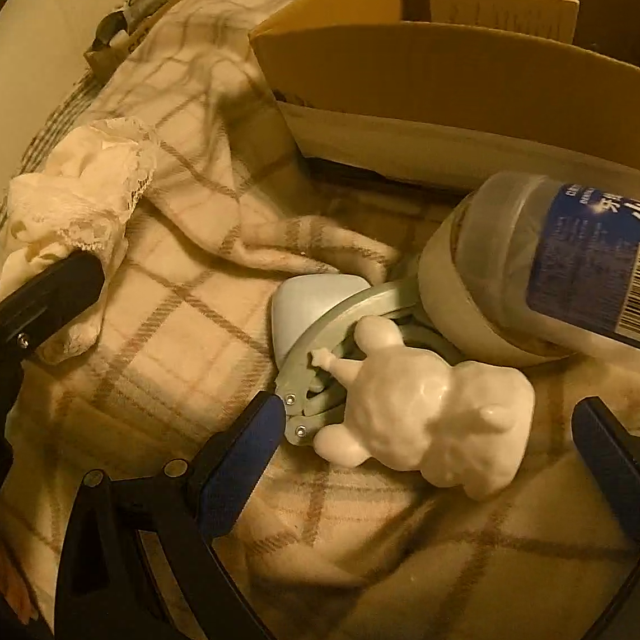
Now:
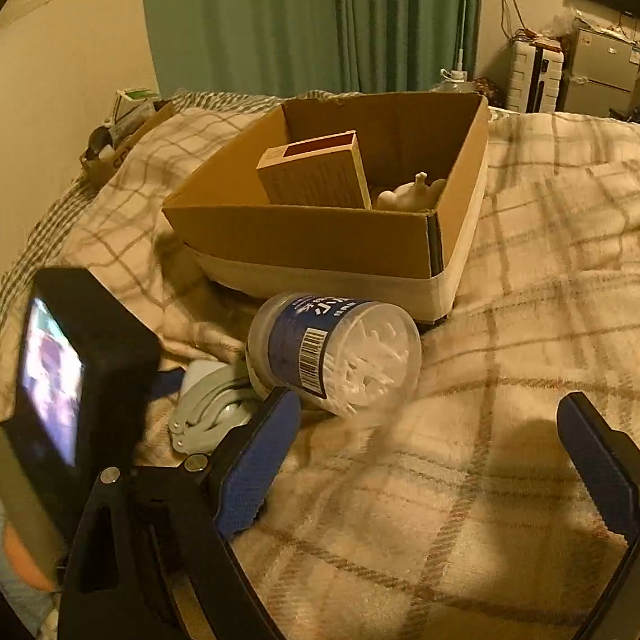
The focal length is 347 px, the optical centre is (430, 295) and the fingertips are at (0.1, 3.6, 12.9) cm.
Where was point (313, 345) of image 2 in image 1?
out of view
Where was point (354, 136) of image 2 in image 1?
out of view
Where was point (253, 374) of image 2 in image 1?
[465, 304]
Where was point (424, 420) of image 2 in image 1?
out of view
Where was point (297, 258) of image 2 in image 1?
[526, 124]
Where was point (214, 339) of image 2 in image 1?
[341, 241]
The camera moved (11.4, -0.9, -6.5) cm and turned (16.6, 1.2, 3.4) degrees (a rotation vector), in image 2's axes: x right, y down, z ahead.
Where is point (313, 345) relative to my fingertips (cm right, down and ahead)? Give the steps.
Match in image 1: out of view, so can't triangulate
Depth by eye ≈ 14.8 cm
Right of the camera ≈ -5.2 cm
Down from the camera ≈ 2.2 cm
Offset = (right, down, depth) - fingertips = (-5.2, 2.2, 14.8) - (0.1, 3.6, 12.9) = (-5.3, -1.4, 1.9) cm
Between the fingers? no
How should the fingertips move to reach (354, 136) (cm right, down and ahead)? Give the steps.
Match in image 1: out of view, so can't triangulate
Depth by eye ≈ 22.3 cm
Right of the camera ≈ -5.4 cm
Down from the camera ≈ -11.3 cm
Offset = (right, down, depth) - fingertips = (-5.4, -11.3, 22.3) - (0.1, 3.6, 12.9) = (-5.5, -14.9, 9.4) cm
Between the fingers? no
